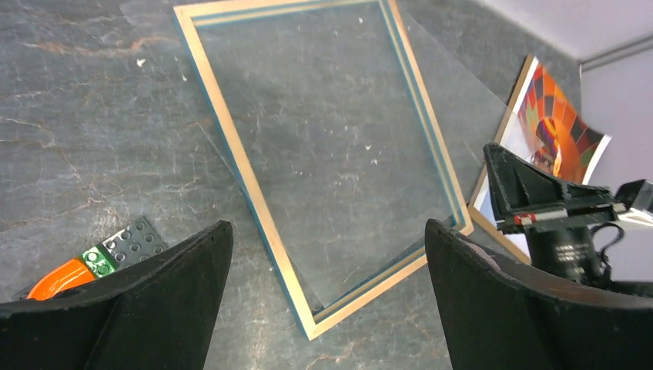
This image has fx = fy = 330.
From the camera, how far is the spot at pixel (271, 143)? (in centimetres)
approximately 44.0 cm
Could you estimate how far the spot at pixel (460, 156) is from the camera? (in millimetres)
approximately 597 mm
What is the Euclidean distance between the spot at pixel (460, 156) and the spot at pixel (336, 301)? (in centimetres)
approximately 33.8 cm
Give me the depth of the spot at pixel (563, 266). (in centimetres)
approximately 31.5 cm
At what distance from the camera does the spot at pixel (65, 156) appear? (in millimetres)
approximately 338 mm
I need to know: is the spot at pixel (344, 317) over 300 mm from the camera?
yes
